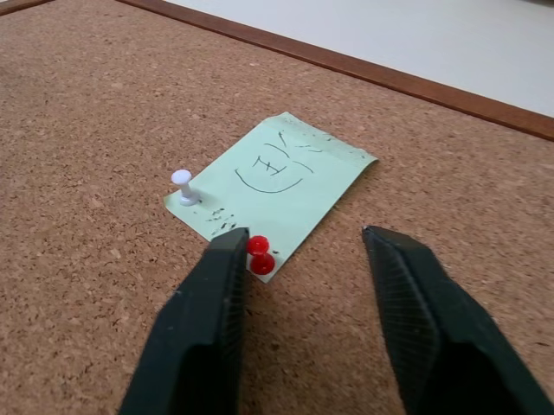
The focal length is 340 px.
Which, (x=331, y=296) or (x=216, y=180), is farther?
(x=216, y=180)

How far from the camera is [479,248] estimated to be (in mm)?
111

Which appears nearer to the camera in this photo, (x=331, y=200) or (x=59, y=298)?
(x=59, y=298)

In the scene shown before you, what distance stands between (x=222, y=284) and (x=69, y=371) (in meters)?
0.05

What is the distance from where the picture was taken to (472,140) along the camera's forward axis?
150 mm

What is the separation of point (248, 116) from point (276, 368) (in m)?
0.11

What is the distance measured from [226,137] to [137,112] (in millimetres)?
48

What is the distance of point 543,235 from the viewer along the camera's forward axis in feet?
0.38

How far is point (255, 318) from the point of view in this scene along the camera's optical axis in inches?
3.72

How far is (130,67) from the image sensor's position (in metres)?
0.19

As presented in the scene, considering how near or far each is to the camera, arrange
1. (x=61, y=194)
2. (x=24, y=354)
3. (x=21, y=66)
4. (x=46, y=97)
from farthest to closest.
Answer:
(x=21, y=66) → (x=46, y=97) → (x=61, y=194) → (x=24, y=354)

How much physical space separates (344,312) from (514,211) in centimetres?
7.9

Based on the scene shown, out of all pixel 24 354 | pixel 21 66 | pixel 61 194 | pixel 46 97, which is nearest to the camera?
pixel 24 354

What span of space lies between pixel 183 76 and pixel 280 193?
0.10m

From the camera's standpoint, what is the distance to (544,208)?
124 mm

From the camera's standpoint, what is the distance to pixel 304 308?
97 millimetres

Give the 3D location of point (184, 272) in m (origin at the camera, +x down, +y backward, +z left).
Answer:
(0.020, -0.104, 0.027)

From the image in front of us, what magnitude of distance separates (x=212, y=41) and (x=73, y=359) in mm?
193

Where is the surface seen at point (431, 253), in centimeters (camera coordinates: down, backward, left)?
(1.2, -8.8, -4.2)

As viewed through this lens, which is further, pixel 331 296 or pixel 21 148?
pixel 21 148

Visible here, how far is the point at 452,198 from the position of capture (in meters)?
0.13

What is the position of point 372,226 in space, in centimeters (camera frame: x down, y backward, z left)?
(0.6, -11.4, -3.4)

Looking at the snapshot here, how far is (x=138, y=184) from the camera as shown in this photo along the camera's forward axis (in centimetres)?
12.8
